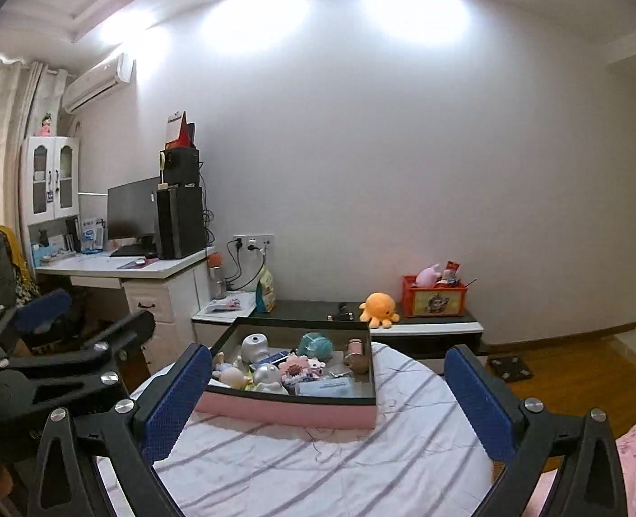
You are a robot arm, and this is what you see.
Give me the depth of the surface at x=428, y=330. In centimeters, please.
120.7 cm

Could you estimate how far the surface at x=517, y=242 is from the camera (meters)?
1.407 m

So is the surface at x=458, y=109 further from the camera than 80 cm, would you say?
yep

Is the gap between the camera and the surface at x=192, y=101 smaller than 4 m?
yep

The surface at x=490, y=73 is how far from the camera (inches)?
47.0 in

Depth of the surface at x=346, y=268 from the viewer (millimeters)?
1566 mm

